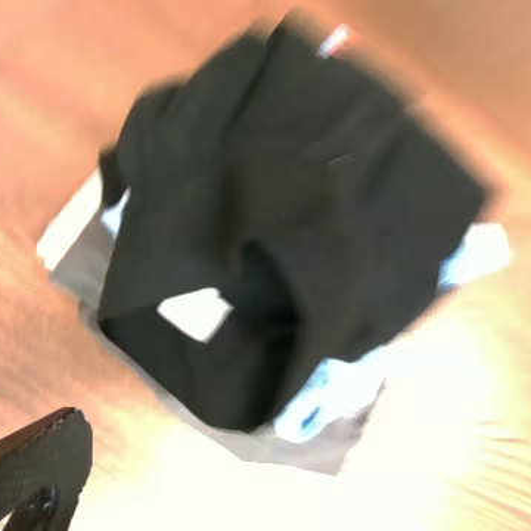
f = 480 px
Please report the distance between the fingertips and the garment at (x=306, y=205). 161 millimetres.
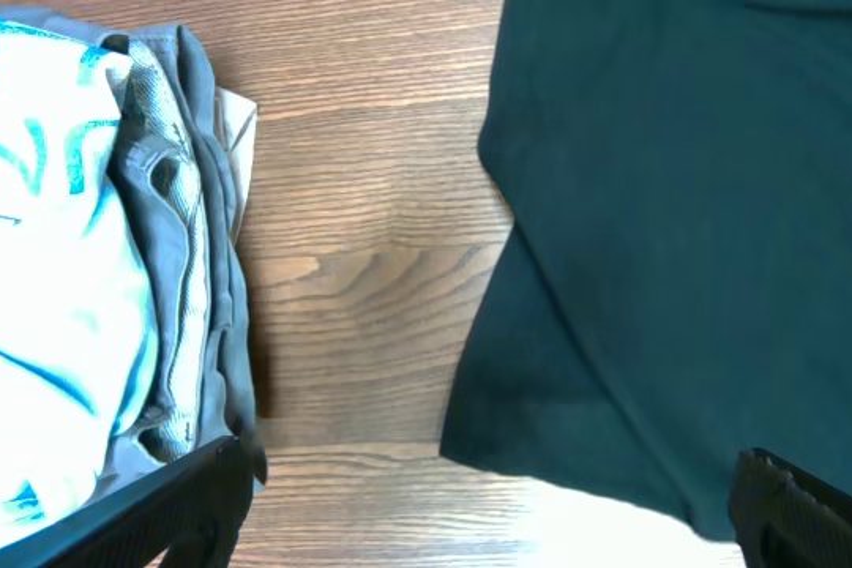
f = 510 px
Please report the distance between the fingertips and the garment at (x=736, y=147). 282 millimetres.
